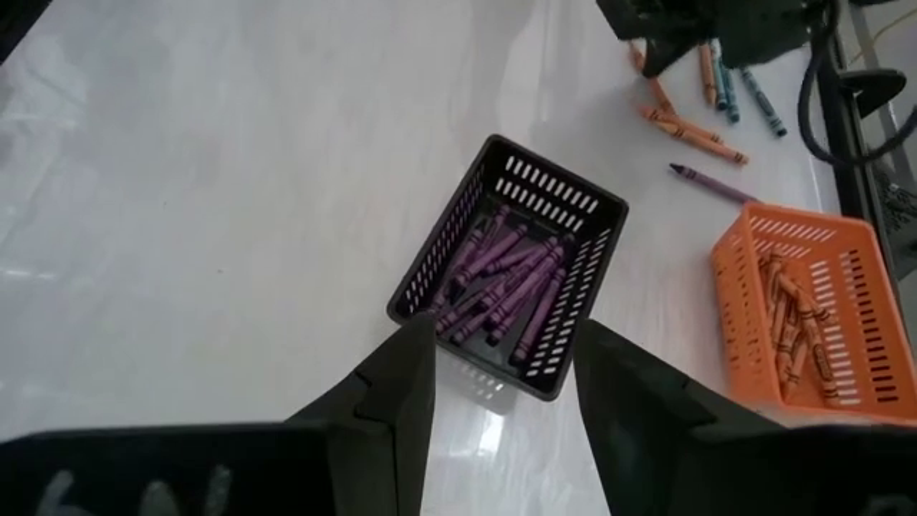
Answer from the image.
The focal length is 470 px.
(1) Estimate the distance from the fingertips to the black basket @ column 559, row 202.
(a) 47.8 cm
(b) 26.4 cm
Solution: b
(2) how far is the hand from the orange basket @ column 826, row 242 at the finger tips
(a) 63.0 cm
(b) 24.7 cm
(c) 39.5 cm
(d) 100.6 cm
Solution: c
